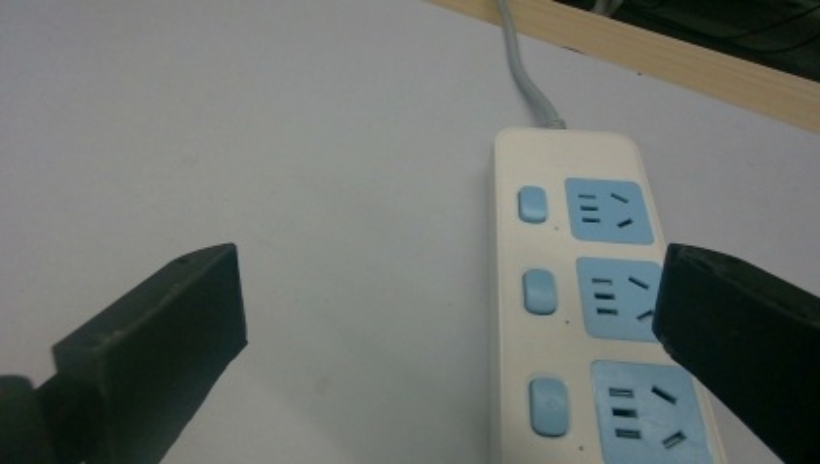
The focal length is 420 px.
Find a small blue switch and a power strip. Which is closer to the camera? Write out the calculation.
Small blue switch: pixel (538, 281), depth ≈ 16.5 cm
Power strip: pixel (598, 403), depth ≈ 14.0 cm
Comparison: 14.0 < 16.5
Closer: power strip
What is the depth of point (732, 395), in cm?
7.5
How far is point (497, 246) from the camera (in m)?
0.18
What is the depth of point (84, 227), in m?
0.22
